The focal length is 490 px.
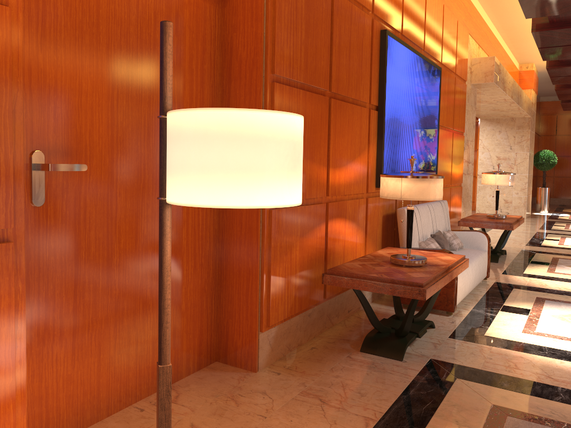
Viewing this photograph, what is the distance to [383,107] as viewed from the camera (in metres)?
4.56

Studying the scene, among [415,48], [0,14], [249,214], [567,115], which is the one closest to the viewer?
[0,14]

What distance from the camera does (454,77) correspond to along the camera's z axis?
277 inches

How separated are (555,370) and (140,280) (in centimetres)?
275

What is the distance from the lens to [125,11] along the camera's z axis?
2.53m

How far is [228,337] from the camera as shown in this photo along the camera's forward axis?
325cm

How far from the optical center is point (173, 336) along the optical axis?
116 inches

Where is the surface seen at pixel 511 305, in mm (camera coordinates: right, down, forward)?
(2201, 1088, 4821)

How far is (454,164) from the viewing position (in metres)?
7.30

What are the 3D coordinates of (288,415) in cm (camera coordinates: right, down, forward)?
(1, 117, 262)

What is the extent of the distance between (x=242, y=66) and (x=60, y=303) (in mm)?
1725

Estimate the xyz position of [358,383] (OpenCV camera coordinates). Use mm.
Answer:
(446, 1158, 3027)

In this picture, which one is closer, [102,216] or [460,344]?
[102,216]

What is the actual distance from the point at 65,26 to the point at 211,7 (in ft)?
3.53

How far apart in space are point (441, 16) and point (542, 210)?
11.0 metres

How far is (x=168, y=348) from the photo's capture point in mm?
1207

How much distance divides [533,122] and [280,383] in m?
13.3

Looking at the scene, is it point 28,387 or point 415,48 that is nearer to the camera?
point 28,387

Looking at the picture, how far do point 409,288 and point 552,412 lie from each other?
1.00 m

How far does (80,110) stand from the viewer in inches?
92.0

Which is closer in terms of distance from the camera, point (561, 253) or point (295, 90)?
point (295, 90)

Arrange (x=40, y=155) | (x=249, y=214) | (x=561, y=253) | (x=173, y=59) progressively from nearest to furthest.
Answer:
(x=40, y=155) < (x=173, y=59) < (x=249, y=214) < (x=561, y=253)

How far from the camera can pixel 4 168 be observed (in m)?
1.68
